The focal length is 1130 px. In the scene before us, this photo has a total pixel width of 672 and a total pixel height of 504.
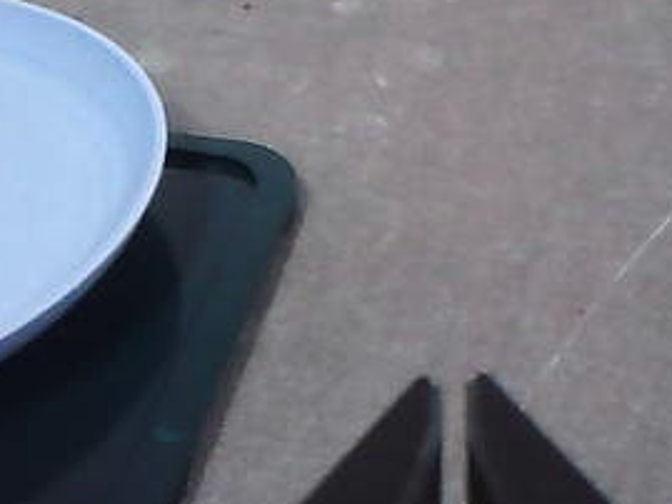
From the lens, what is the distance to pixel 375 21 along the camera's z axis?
17.86 inches

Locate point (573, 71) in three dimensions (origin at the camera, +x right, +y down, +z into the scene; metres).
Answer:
(0.092, -0.070, 0.427)

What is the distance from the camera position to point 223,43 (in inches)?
17.09

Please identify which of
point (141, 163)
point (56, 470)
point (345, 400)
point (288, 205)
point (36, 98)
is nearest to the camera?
point (56, 470)

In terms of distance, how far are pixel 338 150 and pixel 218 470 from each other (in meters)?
0.139

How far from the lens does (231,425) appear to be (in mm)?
284

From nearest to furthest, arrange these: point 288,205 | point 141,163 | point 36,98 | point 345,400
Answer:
point 345,400 → point 141,163 → point 288,205 → point 36,98

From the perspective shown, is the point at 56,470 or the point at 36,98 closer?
the point at 56,470

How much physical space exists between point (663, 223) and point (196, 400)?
0.160 meters

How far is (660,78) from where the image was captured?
42.3 cm

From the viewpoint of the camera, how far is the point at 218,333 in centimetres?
30.0

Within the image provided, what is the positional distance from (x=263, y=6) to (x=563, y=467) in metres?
0.382

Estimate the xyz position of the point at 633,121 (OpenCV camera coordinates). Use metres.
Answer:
(0.108, -0.047, 0.399)

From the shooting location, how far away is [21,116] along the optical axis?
36.4 cm

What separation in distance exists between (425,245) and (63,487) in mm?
127

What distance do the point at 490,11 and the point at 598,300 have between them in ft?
0.609

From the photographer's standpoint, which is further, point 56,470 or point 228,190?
point 228,190

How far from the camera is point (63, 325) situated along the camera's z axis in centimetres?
30.4

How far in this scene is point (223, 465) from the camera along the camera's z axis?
0.899 ft

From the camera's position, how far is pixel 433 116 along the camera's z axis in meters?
0.398

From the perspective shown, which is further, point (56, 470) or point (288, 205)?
point (288, 205)

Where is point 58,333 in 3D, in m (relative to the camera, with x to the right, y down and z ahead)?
(-0.070, 0.020, 0.301)

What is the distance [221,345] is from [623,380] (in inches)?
4.14
